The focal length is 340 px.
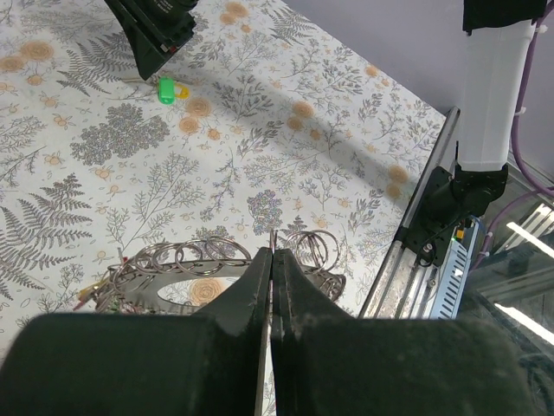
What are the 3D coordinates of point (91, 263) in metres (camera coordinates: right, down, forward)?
(-0.212, 0.058, 0.377)

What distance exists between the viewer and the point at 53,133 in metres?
0.43

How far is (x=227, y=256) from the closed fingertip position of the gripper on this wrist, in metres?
0.29

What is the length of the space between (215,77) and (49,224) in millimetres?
340

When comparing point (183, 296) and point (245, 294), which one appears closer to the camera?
point (245, 294)

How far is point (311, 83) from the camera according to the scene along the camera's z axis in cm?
63.1

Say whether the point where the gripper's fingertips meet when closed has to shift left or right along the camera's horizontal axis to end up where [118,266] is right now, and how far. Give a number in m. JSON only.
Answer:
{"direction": "left", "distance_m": 0.181}

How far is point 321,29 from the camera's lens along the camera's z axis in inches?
28.69

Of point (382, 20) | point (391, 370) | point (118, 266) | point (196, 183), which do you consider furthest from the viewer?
point (382, 20)

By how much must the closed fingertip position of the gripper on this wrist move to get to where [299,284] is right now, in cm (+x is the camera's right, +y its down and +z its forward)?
(1.0, 0.2, -5.1)

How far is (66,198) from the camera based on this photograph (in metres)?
0.40

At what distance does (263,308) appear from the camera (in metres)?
0.08

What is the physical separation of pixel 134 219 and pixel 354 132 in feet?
1.31

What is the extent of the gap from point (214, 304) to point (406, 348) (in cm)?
6.0

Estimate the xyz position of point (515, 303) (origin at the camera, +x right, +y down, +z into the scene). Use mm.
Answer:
(393, 151, 553)

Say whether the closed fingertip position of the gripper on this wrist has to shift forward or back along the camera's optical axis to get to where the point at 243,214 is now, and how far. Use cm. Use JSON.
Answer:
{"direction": "forward", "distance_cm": 31.5}

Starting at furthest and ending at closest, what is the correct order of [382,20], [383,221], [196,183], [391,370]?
1. [382,20]
2. [383,221]
3. [196,183]
4. [391,370]

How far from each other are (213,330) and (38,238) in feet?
1.40

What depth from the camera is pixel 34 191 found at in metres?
0.39

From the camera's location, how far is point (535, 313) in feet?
1.82

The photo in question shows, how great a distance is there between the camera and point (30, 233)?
371 millimetres

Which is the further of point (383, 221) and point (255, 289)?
point (383, 221)

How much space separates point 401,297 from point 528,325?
24.5 cm

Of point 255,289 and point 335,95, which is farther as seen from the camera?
point 335,95

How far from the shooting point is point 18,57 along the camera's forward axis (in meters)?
0.47

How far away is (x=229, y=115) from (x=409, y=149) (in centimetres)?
34.0

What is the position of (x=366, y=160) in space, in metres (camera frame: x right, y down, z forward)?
(0.152, -0.090, 0.585)
